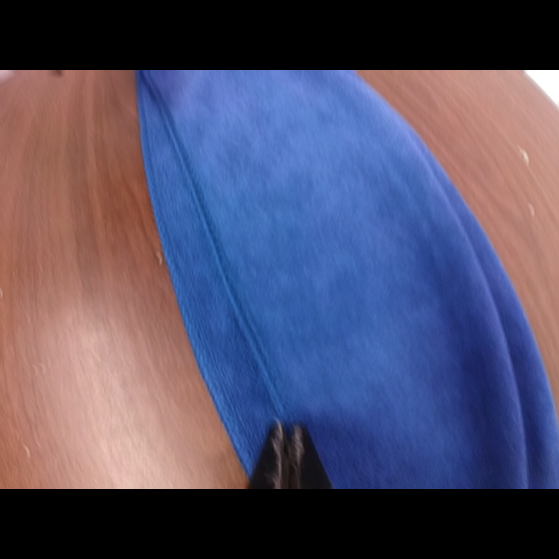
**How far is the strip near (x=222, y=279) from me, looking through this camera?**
11.6 centimeters

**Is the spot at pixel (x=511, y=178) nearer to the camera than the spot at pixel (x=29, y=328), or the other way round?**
the spot at pixel (x=29, y=328)

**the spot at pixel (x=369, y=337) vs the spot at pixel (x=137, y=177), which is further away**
the spot at pixel (x=137, y=177)

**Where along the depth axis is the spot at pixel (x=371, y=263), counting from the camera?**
11.9 centimeters

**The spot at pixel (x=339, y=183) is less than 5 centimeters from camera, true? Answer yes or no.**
no

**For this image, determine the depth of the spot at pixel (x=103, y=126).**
15.1 centimeters

